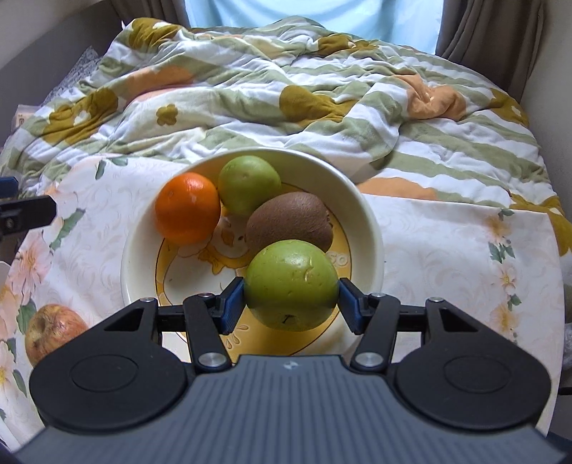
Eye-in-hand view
Input: Could you work out the distance between the spot at column 271, row 126 and the spot at column 259, row 334 in millimeters?
Output: 497 millimetres
Input: distance from camera to the spot at column 303, row 442 in millimeters?
Output: 34 millimetres
Input: Distance of the spot at column 453, row 266 from the lens in millimeters?
Output: 194 millimetres
